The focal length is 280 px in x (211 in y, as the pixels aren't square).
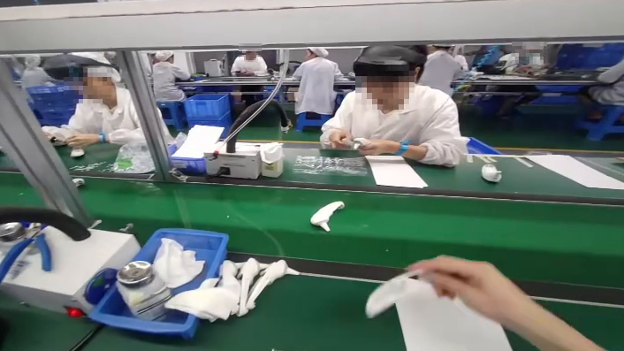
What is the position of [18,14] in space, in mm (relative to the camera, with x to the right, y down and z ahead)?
(-332, -245, 257)

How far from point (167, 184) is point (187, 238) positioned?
1.310 ft

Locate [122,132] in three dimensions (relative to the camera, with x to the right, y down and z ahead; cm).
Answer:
(-76.0, -23.3, 98.4)

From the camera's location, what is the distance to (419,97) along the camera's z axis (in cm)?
98.9

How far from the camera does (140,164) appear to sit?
85.4cm

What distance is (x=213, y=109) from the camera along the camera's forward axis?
10.555 feet

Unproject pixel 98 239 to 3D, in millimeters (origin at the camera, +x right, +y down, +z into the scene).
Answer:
(-334, 134, 373)

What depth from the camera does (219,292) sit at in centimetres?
36.5

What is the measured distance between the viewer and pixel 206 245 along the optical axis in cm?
48.9

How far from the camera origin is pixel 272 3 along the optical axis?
0.887 feet

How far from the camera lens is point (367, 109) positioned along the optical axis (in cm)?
108.1

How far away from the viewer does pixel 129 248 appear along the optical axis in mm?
387

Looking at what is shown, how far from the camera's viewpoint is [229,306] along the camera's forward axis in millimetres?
365

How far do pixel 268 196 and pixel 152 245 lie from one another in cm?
48.0

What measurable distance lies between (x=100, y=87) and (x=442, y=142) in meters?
1.38
